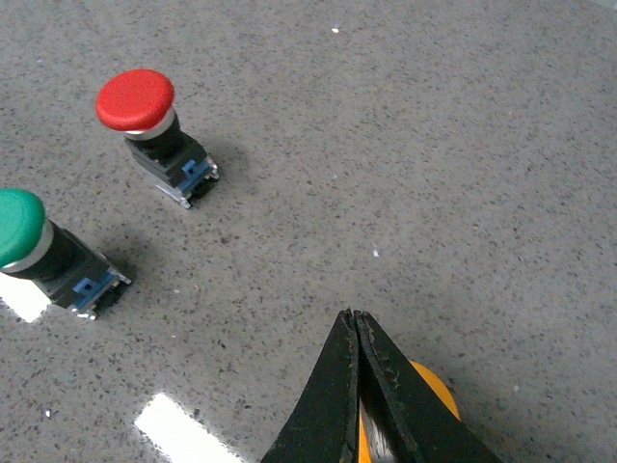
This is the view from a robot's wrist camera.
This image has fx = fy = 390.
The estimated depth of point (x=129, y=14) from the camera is 33.5 cm.
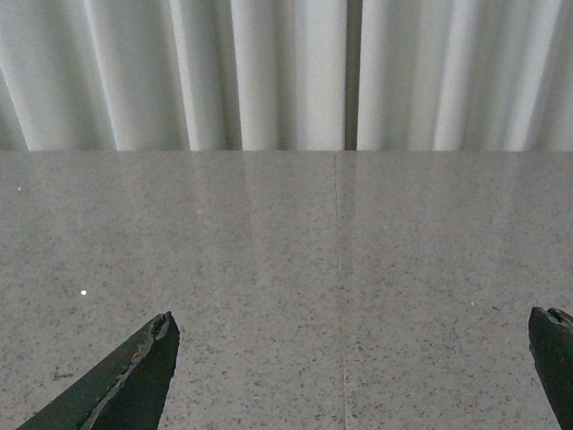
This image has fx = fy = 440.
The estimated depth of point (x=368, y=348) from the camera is 30.9 cm.
